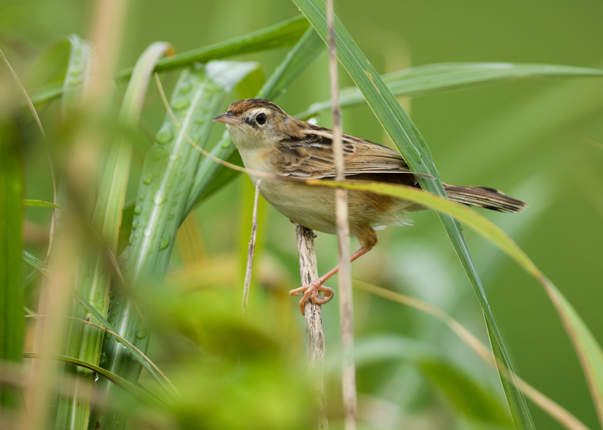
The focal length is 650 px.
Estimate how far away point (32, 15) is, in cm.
23.0
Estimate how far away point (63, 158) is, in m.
0.105
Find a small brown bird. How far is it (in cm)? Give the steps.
Position in the image: (317, 161)
Endpoints: (216, 120), (522, 209)
Size in pixels = √((522 − 216)² + (209 − 120)²) = 319 px
True size ≈ 11.6 cm
Depth = focal length × true size ÷ size in pixels = 650 × 11.6 ÷ 319 = 23.6 cm
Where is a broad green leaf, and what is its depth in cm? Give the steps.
Position in the image: (214, 52)
Endpoints: (31, 98), (306, 28)
Size in pixels = √((306 − 31)² + (98 − 28)²) = 284 px
True size ≈ 8.8 cm
Depth = focal length × true size ÷ size in pixels = 650 × 8.8 ÷ 284 = 20.1 cm
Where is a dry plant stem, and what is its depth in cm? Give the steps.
Position in the image: (313, 321)
Endpoints: (304, 227), (322, 429)
Size in pixels = √((322 − 304)² + (429 − 227)²) = 203 px
True size ≈ 5.8 cm
Depth = focal length × true size ÷ size in pixels = 650 × 5.8 ÷ 203 = 18.6 cm
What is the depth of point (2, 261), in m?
0.129
